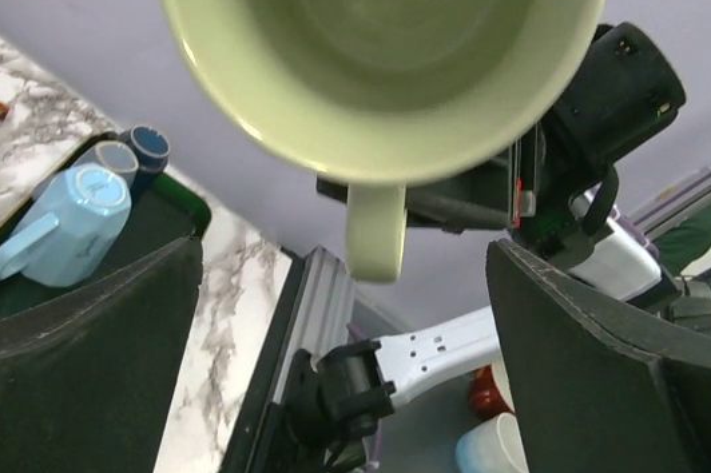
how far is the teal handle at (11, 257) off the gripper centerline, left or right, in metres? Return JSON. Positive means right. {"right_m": -0.296}
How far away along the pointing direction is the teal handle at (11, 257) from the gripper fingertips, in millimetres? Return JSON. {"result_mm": 156}
